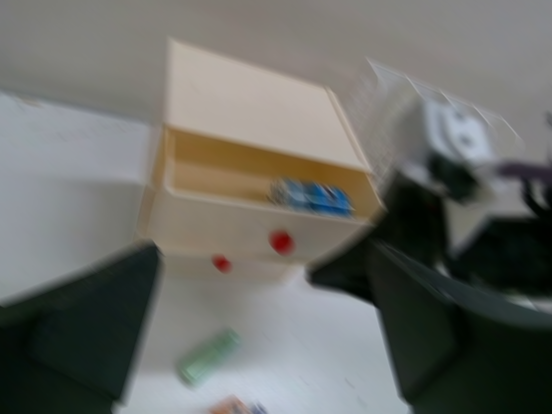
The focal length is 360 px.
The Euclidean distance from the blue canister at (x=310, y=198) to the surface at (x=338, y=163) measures 6.5 centimeters.
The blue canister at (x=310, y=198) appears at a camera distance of 34.4 centimeters.
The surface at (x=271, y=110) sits 40.2 centimeters from the camera.
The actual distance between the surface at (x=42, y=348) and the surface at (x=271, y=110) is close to 35.7 centimeters.
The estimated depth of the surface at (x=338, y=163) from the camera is 38.4 centimeters.
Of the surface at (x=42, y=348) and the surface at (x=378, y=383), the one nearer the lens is the surface at (x=42, y=348).
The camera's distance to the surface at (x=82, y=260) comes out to 44.7 centimeters.
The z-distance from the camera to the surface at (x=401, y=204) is 22.8 centimeters.
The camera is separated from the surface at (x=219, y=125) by 34.2 centimeters.
